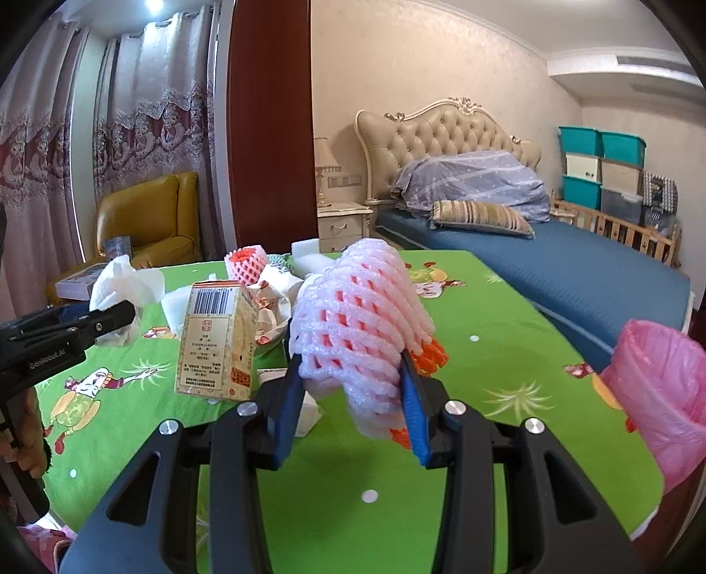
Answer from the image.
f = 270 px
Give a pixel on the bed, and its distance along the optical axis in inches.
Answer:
(552, 261), 35 inches
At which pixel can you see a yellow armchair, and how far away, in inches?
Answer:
(146, 221), 50 inches
